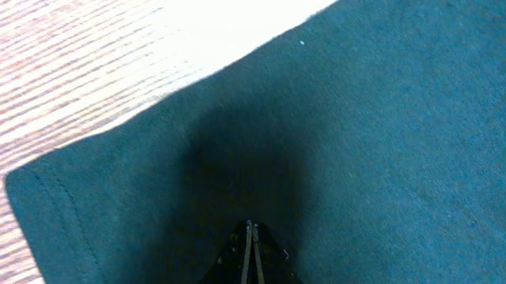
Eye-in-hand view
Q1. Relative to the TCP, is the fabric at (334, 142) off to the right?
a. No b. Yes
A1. b

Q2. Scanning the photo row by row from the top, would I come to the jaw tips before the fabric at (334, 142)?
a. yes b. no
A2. b

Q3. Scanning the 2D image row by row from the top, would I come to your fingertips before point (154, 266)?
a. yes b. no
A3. a

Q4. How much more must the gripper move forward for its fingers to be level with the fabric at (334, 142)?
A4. 0.8 in

